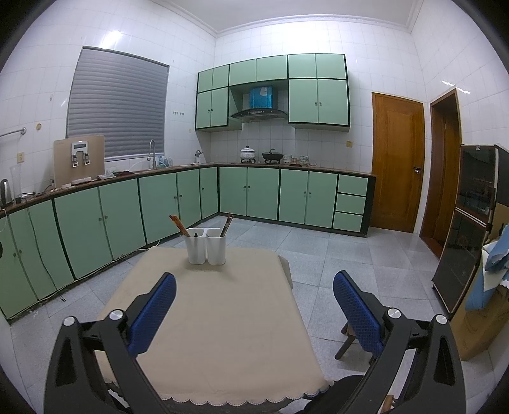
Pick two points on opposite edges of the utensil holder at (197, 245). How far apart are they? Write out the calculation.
True size ~ 7.4 cm
Edges: (186, 246), (206, 245)
Size in the image = sqrt((206 - 186)**2 + (246 - 245)**2) = 20 px
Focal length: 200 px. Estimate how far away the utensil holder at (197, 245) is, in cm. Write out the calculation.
Distance = focal length * true size / size in the image = 200 * 7.4 / 20 = 74.0 cm
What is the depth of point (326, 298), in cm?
121.8
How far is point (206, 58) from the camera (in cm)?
263.4
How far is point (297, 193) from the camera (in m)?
2.430
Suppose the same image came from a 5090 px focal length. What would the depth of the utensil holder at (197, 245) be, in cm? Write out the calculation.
Distance = focal length * true size / size in the image = 5090 * 7.4 / 20 = 1883.3 cm
